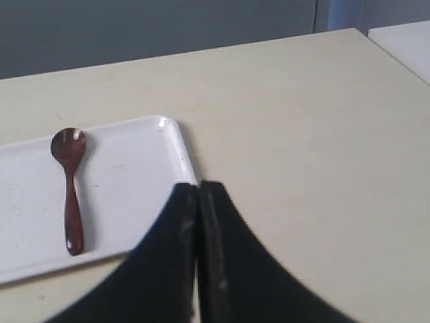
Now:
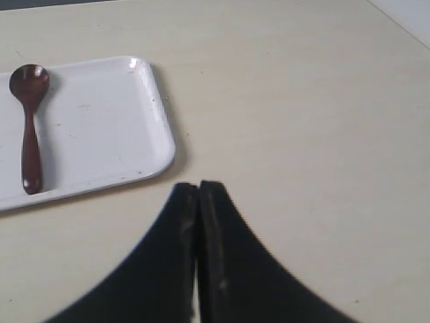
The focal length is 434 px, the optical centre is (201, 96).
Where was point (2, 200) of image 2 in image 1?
[48, 261]
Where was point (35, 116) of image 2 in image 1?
[75, 178]
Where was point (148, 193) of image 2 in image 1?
hidden
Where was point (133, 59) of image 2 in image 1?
[162, 118]
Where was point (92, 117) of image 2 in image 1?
[126, 177]
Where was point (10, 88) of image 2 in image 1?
[51, 151]
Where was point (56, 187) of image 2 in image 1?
[96, 247]
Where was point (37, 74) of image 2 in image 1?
[76, 137]
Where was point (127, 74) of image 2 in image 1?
[157, 133]
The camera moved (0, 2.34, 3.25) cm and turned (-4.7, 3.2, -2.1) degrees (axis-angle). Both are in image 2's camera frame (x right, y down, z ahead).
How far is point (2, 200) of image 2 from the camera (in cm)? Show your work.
In image 1: (48, 261)
Lens distortion: small
Without the rotation = (48, 261) rotated by (4.7, -3.2, 2.1) degrees = (19, 218)
Shift in y = 218 − 200 = 18 px
Pixels from centre = 218 − 96 = 122 px
Depth = (focal length × move down − pixels from centre × move ahead) ÷ shift = (434 × 2.34 − 122 × 3.25) ÷ 18 = (1015.56 − 396.5) ÷ 18 = 619.06 ÷ 18 = 34.4 cm
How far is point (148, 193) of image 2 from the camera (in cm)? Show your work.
In image 1: hidden, so can't triangulate
Estimated depth ≈ 34.3 cm
